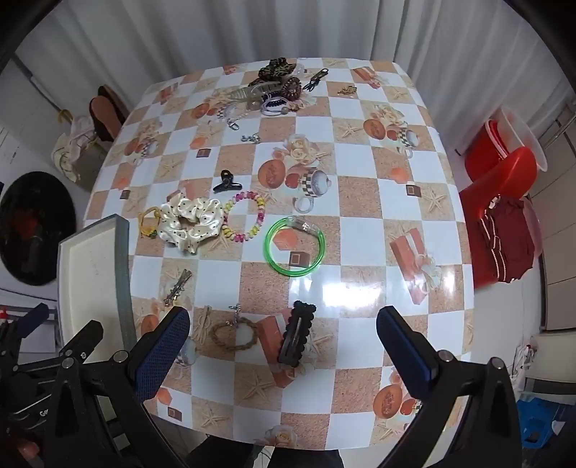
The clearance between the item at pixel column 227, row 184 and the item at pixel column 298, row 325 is 17.5 centimetres.
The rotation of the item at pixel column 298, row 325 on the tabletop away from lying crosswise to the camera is 73°.
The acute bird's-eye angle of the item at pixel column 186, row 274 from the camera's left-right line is 55°.
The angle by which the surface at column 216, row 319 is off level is 0°.
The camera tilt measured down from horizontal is 71°.
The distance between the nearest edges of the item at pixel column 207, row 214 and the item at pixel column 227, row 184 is 1.8 centimetres.
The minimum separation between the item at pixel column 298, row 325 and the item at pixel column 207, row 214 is 13.4 centimetres.
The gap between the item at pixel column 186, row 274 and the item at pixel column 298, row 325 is 14.7 centimetres.
